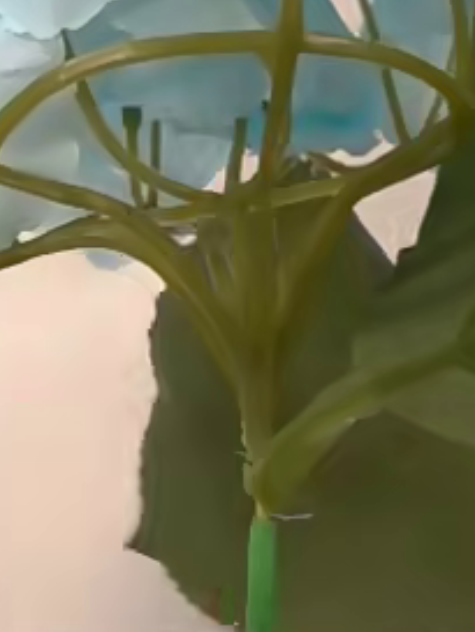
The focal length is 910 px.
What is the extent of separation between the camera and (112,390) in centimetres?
27.0

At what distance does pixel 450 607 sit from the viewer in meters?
0.228

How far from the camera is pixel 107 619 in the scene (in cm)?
24.2

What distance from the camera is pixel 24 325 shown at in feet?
0.925

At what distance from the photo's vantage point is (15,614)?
24.5 cm

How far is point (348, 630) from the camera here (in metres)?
0.225

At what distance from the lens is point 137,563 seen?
248 mm
